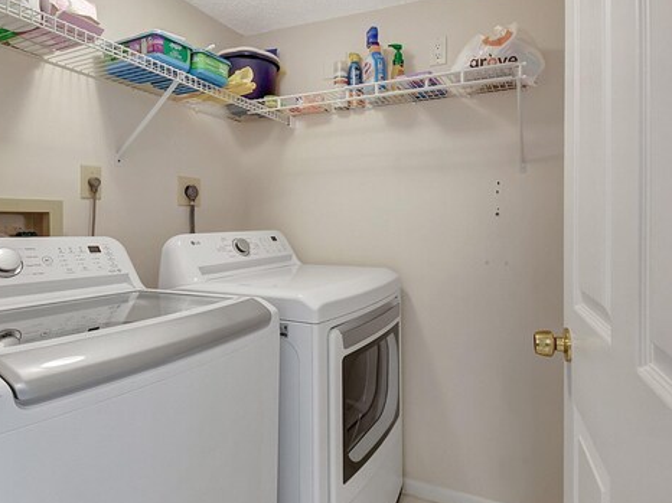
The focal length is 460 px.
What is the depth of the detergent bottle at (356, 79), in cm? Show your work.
Endpoints: (353, 52), (356, 107)
Real span ≈ 23.8 cm
Span in the image = √((356 − 353)² + (107 − 52)²) = 55 px
Depth = focal length × real span ÷ span in the image = 460 × 23.8 ÷ 55 = 199.1 cm
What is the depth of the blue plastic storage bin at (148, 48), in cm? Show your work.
Endpoints: (107, 56), (190, 71)
Real span ≈ 27.8 cm
Span in the image = √((190 − 107)² + (71 − 56)²) = 84 px
Depth = focal length × real span ÷ span in the image = 460 × 27.8 ÷ 84 = 152.2 cm
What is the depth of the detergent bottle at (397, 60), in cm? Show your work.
Endpoints: (395, 43), (398, 77)
Real span ≈ 14.9 cm
Span in the image = √((398 − 395)² + (77 − 43)²) = 34 px
Depth = focal length × real span ÷ span in the image = 460 × 14.9 ÷ 34 = 201.6 cm
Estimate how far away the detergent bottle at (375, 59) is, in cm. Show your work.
Endpoints: (371, 26), (376, 93)
Real span ≈ 28.7 cm
Span in the image = √((376 − 371)² + (93 − 26)²) = 67 px
Depth = focal length × real span ÷ span in the image = 460 × 28.7 ÷ 67 = 197.0 cm
